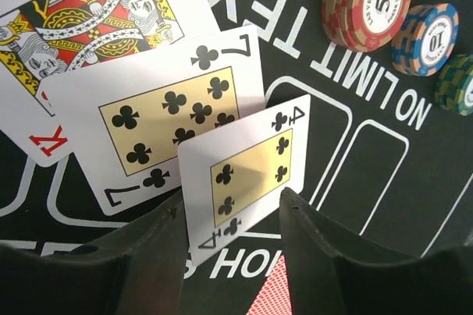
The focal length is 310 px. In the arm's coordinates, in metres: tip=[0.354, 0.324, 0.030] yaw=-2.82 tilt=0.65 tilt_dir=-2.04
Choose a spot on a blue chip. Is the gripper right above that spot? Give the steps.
Blue chip: pixel (428, 38)
Spot straight below the gripper: (234, 194)
Error right in the picture: about 0.123 m
Error up in the picture: about 0.069 m
Picture right, in the arm's axes = (cos(yaw), sin(yaw)) = (cos(-2.82), sin(-2.82)) = (-0.949, -0.316)
Picture up, in the arm's axes = (-sin(yaw), cos(yaw)) = (0.316, -0.949)
Move = error right * picture right + error up * picture up = 0.123 * (-0.949, -0.316) + 0.069 * (0.316, -0.949) = (-0.095, -0.104) m
Goal = tip + move = (0.354, 0.324) + (-0.095, -0.104) = (0.259, 0.220) m
Distance to move = sqrt((-0.095)^2 + (-0.104)^2) = 0.141 m
Lined up (within 0.02 m)? 0.141 >= 0.02, so no
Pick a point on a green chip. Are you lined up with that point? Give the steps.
Green chip: pixel (464, 81)
Spot straight below the gripper: (234, 194)
Error right in the picture: about 0.175 m
Error up in the picture: about 0.040 m
Picture right, in the arm's axes = (cos(yaw), sin(yaw)) = (cos(-2.82), sin(-2.82)) = (-0.949, -0.316)
Picture up, in the arm's axes = (-sin(yaw), cos(yaw)) = (0.316, -0.949)
Move = error right * picture right + error up * picture up = 0.175 * (-0.949, -0.316) + 0.040 * (0.316, -0.949) = (-0.153, -0.093) m
Goal = tip + move = (0.354, 0.324) + (-0.153, -0.093) = (0.201, 0.231) m
Distance to move = sqrt((-0.153)^2 + (-0.093)^2) = 0.179 m
Lined up (within 0.02 m)? 0.179 >= 0.02, so no
